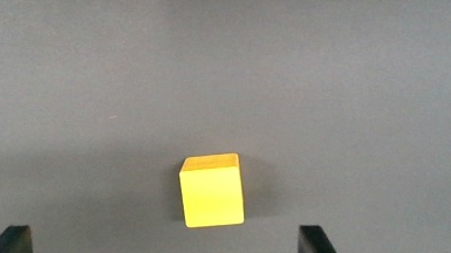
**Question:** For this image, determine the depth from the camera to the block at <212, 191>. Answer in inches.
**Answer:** About 15.1 in from the camera.

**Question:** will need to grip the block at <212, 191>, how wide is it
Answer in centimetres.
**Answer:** About 5.2 cm, judging by the image.

